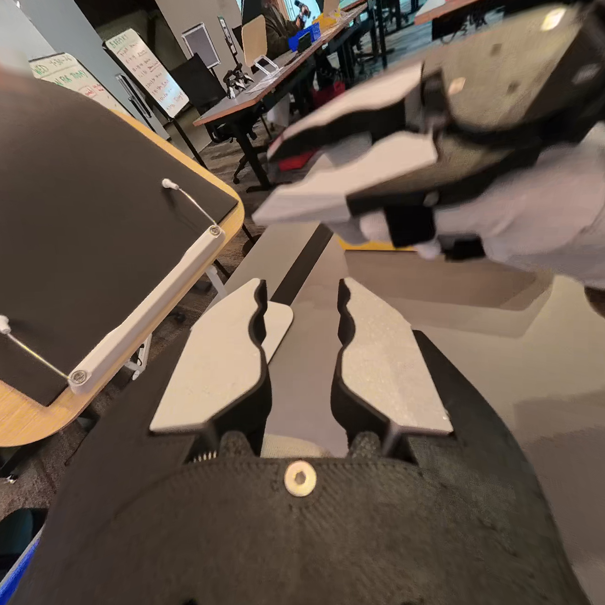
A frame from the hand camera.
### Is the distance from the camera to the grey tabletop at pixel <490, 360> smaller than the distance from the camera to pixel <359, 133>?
no

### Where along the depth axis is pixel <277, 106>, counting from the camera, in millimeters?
The depth is 3049 mm.

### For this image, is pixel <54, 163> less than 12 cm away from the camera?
no

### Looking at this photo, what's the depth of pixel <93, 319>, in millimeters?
About 245 mm from the camera.

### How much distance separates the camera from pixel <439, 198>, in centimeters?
Its depth is about 10.8 cm.

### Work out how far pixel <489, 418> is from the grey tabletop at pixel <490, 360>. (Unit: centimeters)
Approximately 25.6 cm.

